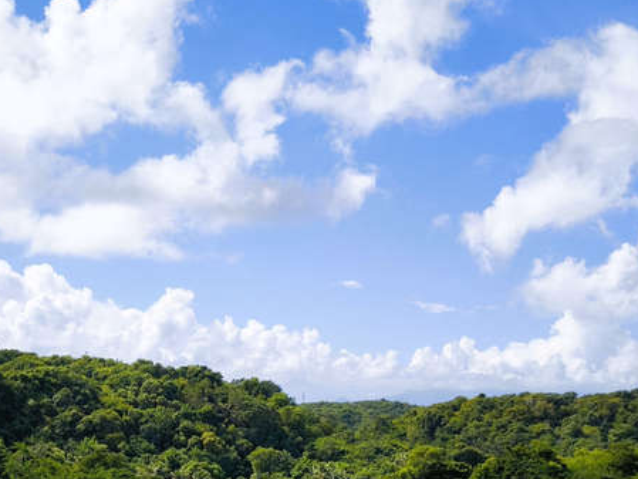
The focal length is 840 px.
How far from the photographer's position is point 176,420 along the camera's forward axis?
2331 inches

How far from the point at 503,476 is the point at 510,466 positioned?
70 centimetres

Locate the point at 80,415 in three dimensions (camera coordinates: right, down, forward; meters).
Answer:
(-16.07, 11.87, 54.21)

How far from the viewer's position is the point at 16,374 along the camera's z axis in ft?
192

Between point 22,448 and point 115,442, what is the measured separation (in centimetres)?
2742

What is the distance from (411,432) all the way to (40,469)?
5660 centimetres

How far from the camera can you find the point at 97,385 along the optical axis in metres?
63.3

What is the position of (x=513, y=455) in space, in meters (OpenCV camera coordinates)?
(5.80, 6.55, 25.60)

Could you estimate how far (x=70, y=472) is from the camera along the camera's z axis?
17.8m

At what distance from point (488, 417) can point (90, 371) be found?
110 ft

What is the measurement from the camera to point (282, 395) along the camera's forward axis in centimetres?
7838

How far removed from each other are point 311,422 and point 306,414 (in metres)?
2.59

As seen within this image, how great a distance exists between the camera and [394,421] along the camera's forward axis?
80125mm

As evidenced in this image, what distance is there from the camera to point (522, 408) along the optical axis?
67852mm

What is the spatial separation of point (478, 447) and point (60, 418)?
94.5 feet

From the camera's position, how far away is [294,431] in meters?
70.4

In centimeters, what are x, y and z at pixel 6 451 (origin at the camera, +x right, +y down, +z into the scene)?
(-1325, 895, 3347)

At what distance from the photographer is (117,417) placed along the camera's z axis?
180ft
